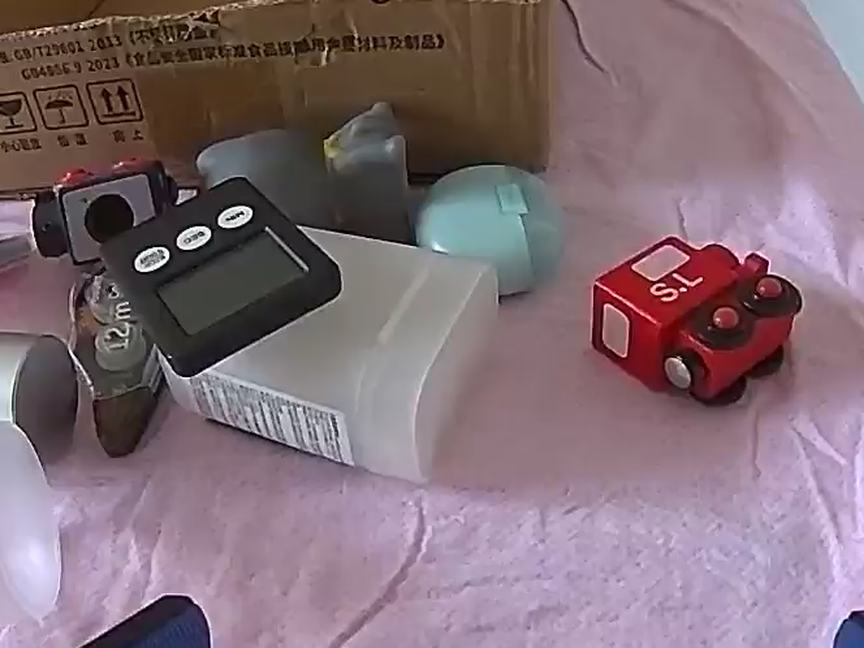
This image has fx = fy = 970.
> Any idea how wide the red toy train at 698,320 is, in mm? Reply in plain English.
Somewhere near 62 mm.
> For this photo, is the cardboard box at 39,73 or the white bottle at 364,379 closer to the camera? Reply in plain English.
That would be the white bottle.
> The cardboard box at 39,73 and the red toy train at 698,320: distance, in mm? Reply in plain English.
They're about 260 mm apart.
